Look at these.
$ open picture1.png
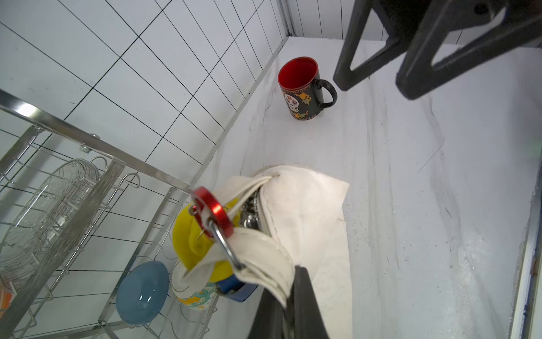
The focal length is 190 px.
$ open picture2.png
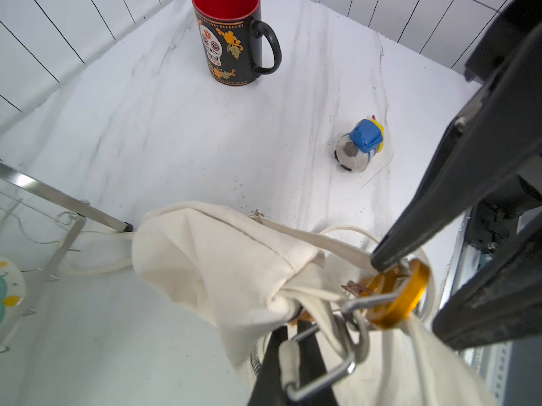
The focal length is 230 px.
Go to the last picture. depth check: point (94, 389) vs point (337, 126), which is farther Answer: Point (337, 126).
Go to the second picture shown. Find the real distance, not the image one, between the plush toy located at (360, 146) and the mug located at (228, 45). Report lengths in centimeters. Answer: Approx. 24.7cm.
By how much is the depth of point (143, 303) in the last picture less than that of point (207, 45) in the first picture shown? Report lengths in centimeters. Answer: 20.9cm.
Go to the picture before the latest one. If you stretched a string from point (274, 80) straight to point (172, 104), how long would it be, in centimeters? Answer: Approx. 31.6cm.
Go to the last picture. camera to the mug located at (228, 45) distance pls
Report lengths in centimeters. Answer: Approx. 35.4cm.
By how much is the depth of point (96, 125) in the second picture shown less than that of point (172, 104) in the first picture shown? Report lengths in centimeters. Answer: 10.3cm.
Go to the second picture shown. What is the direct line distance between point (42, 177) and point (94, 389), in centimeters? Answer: Approx. 27.2cm.
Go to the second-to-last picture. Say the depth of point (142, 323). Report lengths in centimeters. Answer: Approx. 35.6cm.
